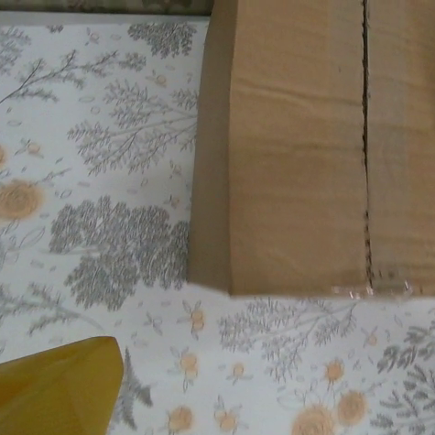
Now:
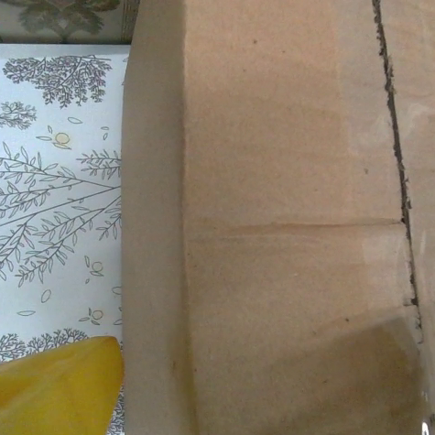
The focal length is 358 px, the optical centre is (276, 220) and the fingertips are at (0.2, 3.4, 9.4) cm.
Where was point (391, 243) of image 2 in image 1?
[351, 113]
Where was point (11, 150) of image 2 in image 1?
[129, 85]
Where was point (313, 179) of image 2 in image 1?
[304, 70]
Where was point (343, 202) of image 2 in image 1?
[322, 85]
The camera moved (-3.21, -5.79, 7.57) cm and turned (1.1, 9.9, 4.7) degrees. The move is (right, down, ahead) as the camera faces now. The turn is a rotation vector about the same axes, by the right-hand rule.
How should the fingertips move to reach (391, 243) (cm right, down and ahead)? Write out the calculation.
Same point in image 1: (351, 113)
Lens distortion: small
Without the rotation = (351, 113) rotated by (-1.1, -9.9, -4.7) degrees = (279, 119)
Parallax in y = 119 − 243 = -124 px
Pixels from centre = 119 − 220 = -101 px
Depth = (focal length × move down − pixels from centre × move ahead) ÷ parallax = (358 × (-5.79) − (-101) × 7.57) ÷ (-124) = (-2072.82 − (-764.57)) ÷ (-124) = -1308.25 ÷ (-124) = 10.6 cm
Right of the camera = (x − centre x) × depth ÷ focal length = (391 − 276) × 10.6 ÷ 358 = 3.4 cm
Down from the camera = (y − centre y) × depth ÷ focal length = (243 − 220) × 10.6 ÷ 358 = 0.7 cm
From the fingertips = (right, down, depth) − fingertips = (3.4, 0.7, 10.6) − (0.2, 3.4, 9.4) = (3.2, -2.7, 1.2) cm
Is that point where the fingertips would close? no
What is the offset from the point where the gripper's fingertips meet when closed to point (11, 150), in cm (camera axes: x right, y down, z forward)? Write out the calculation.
Same point in image 1: (129, 85)
Lens distortion: small
Without the rotation = (129, 85) rotated by (-1.1, -9.9, -4.7) degrees = (40, 97)
Parallax in y = 97 − 150 = -53 px
Pixels from centre = 97 − 220 = -123 px
Depth = (focal length × move down − pixels from centre × move ahead) ÷ parallax = (358 × (-5.79) − (-123) × 7.57) ÷ (-53) = (-2072.82 − (-931.11)) ÷ (-53) = -1141.71 ÷ (-53) = 21.5 cm
Right of the camera ≈ -16.2 cm
Down from the camera ≈ -4.2 cm
From the fingertips = (right, down, depth) − fingertips = (-16.2, -4.2, 21.5) − (0.2, 3.4, 9.4) = (-16.4, -7.6, 12.1) cm
Is that point where the fingertips would close? no
